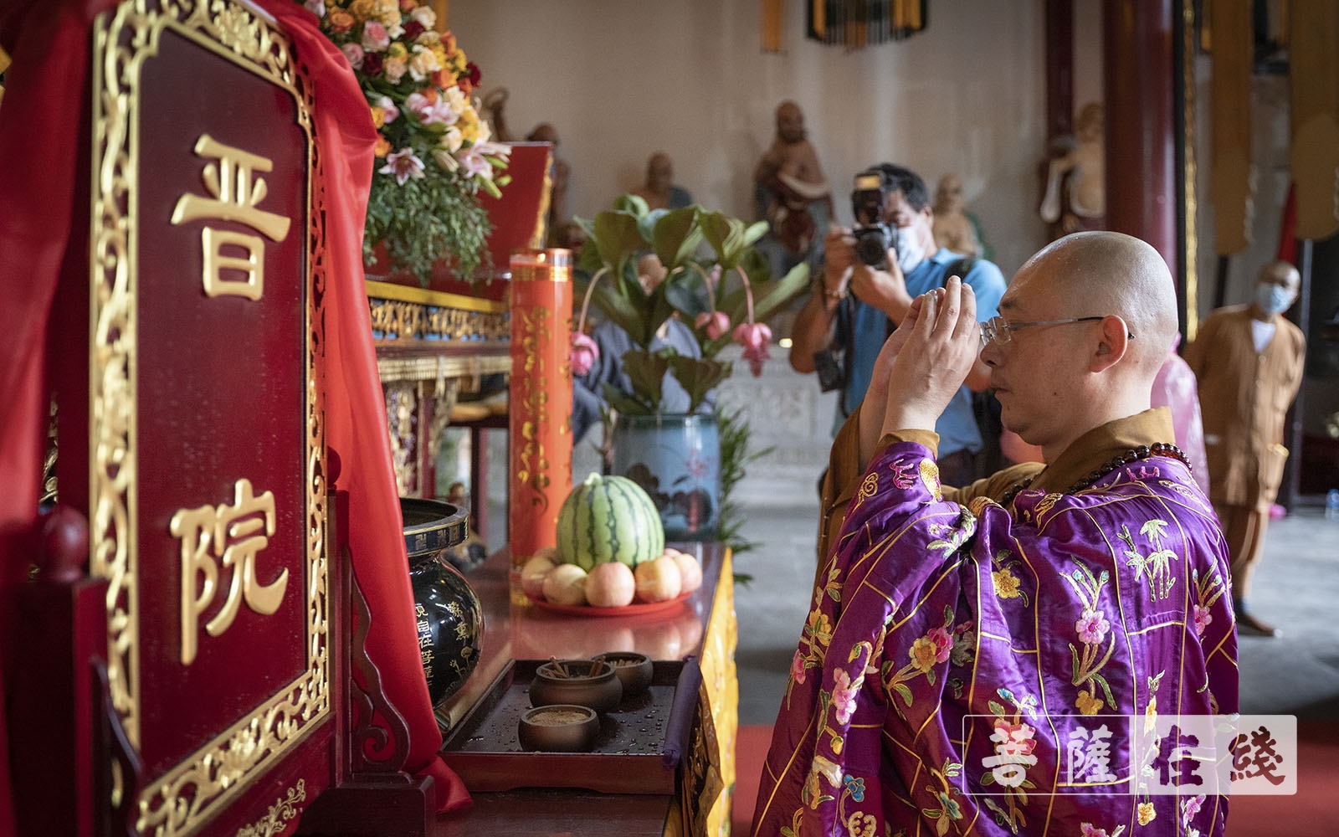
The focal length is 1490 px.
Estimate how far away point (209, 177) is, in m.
1.525
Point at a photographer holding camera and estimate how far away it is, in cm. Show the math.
Position in the image: (884, 300)
Edge pixels: (865, 172), (946, 482)
Span in the image = √((946 − 865)² + (482 − 172)²) = 320 px
Physical span ≈ 68.1 cm
Depth = focal length × physical span ÷ span in the image = 1490 × 68.1 ÷ 320 = 317.1 cm
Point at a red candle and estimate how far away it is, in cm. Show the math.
Position in the image: (540, 399)
Edge pixels: (519, 568), (546, 252)
Span in the image = √((546 − 519)² + (568 − 252)²) = 317 px
Physical span ≈ 58.2 cm
Depth = focal length × physical span ÷ span in the image = 1490 × 58.2 ÷ 317 = 273.6 cm
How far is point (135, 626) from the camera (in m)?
1.457
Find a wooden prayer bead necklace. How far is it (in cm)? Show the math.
Position in the image: (1108, 468)
Edge pixels: (1001, 499), (1178, 448)
Span in the image = √((1178 − 1001)² + (499 − 448)²) = 184 px
Physical span ≈ 23.8 cm
Depth = focal length × physical span ÷ span in the image = 1490 × 23.8 ÷ 184 = 192.7 cm
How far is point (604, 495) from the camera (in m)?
2.490
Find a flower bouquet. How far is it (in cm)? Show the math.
Position in the image: (682, 291)
Edge pixels: (582, 307), (808, 280)
Span in the image = √((808 − 582)² + (307 − 280)²) = 228 px
Physical span ≈ 46.0 cm
Depth = focal length × physical span ÷ span in the image = 1490 × 46.0 ÷ 228 = 300.6 cm
